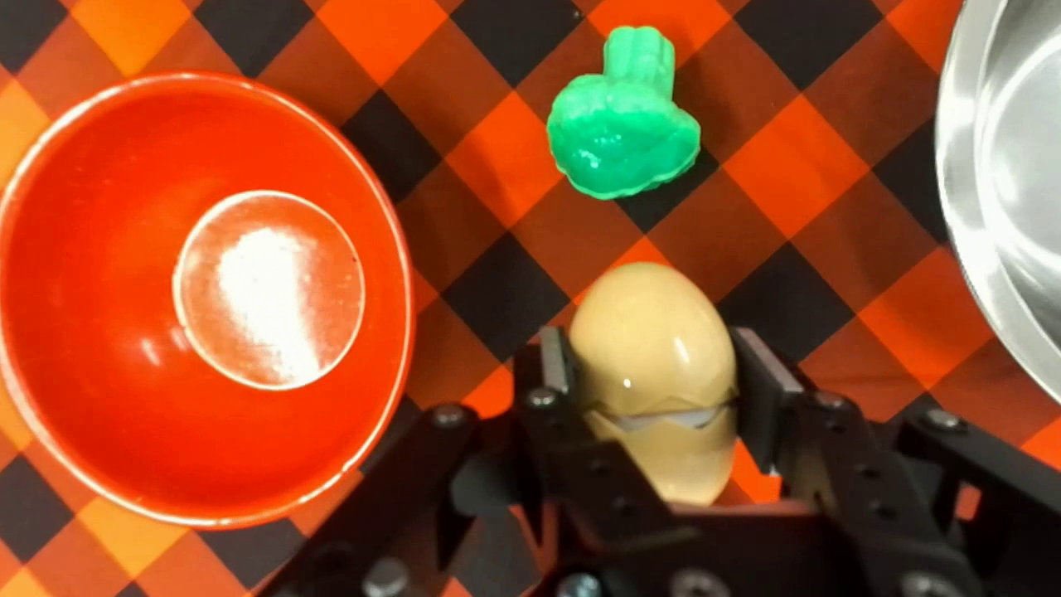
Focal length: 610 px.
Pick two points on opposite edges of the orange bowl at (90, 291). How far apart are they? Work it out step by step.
True size ≈ 15.7 cm
Edges: (207, 73), (207, 529)
Apparent size = 529 - 73 = 456 px
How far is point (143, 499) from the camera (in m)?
0.220
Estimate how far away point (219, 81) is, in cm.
20.3
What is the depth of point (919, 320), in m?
0.238
